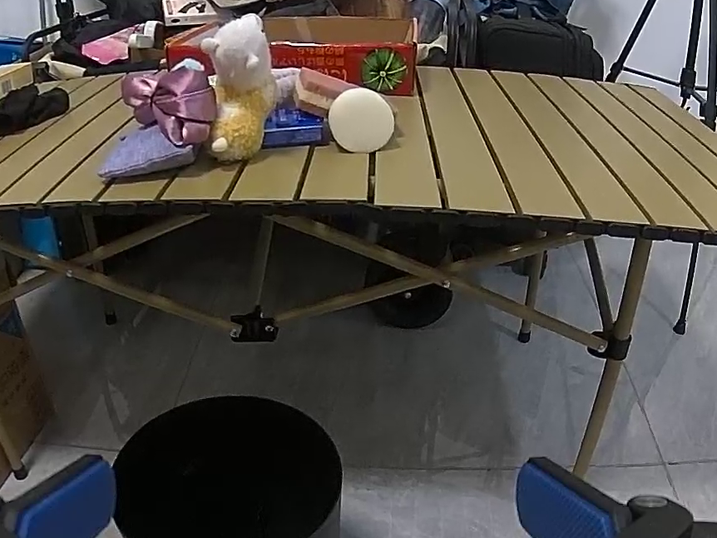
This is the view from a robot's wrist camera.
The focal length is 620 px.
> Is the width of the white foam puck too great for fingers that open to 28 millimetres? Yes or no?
yes
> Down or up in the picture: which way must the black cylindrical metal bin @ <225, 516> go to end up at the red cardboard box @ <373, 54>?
up
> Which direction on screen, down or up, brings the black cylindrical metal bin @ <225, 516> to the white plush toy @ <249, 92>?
up
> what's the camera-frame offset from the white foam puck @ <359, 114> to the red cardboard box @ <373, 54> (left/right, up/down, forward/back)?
right by 30 millimetres / up by 136 millimetres / forward by 162 millimetres
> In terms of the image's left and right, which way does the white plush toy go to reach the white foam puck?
right
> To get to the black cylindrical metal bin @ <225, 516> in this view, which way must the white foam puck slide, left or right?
left
